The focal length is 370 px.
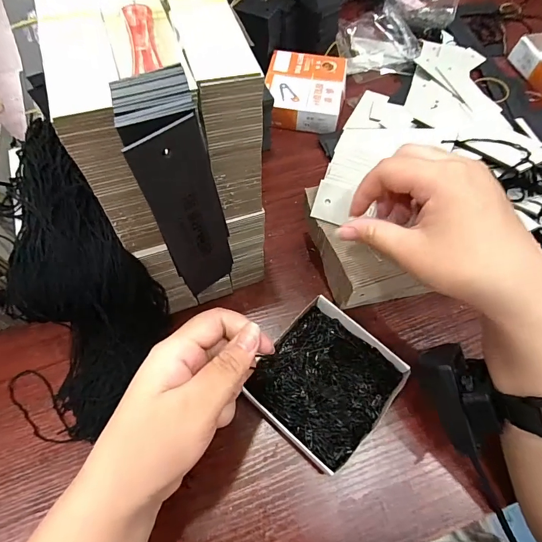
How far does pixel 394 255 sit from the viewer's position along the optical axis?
22.5 cm

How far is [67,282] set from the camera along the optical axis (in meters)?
0.235

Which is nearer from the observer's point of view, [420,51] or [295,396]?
[295,396]

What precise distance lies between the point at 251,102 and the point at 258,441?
0.247 m

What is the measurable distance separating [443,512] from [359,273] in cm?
18.7

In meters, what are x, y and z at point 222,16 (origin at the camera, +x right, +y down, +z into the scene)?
(-0.026, -0.138, 0.199)

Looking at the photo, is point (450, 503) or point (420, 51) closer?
point (450, 503)

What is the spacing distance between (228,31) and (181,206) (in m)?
0.099

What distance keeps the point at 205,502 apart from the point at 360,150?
30.6 centimetres

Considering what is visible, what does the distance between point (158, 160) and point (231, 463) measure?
0.242 meters

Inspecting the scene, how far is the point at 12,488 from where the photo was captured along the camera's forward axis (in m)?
0.273

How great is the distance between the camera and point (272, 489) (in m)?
0.276

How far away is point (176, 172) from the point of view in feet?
0.521

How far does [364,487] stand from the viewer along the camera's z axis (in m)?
0.278

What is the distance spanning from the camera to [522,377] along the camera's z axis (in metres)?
0.213

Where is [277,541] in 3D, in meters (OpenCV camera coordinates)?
(0.004, 0.194, 0.262)

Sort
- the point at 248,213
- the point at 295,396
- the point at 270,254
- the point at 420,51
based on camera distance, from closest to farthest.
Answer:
the point at 248,213, the point at 295,396, the point at 270,254, the point at 420,51

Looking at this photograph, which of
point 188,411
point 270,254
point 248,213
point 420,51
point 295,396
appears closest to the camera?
point 188,411

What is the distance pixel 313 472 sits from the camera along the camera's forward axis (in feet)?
0.922

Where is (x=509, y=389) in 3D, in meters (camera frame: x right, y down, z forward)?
(0.145, 0.072, 0.222)

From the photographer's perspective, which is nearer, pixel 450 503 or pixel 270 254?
pixel 450 503

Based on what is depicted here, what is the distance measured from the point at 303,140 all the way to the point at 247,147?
0.809ft

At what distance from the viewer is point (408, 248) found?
21.7 cm
